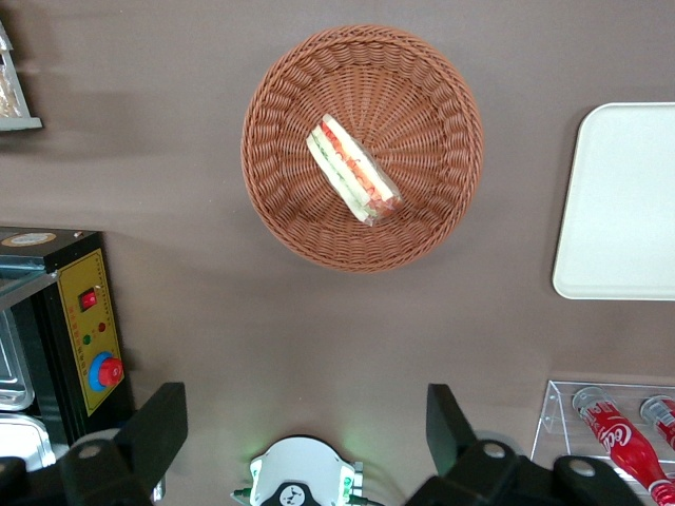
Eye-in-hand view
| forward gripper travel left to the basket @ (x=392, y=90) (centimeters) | 37.9 |
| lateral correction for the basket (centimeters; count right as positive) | 7.9 |
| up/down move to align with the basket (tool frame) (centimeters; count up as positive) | 20.1 |
